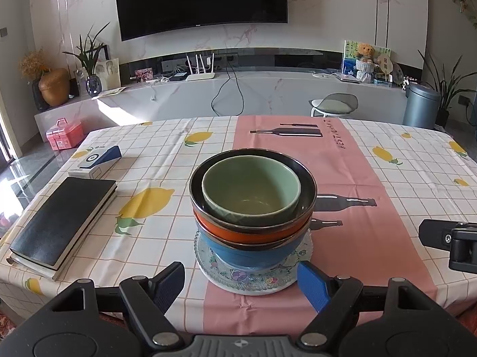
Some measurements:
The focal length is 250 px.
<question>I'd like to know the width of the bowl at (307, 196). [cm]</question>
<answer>Around 12.4 cm, I'd say.</answer>
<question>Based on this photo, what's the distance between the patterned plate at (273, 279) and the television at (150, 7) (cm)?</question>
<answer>That's roughly 192.0 cm.</answer>
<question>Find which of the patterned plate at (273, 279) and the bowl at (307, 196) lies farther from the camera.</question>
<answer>The patterned plate is more distant.</answer>
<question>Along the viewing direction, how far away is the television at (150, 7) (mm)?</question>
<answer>About 1281 mm.</answer>
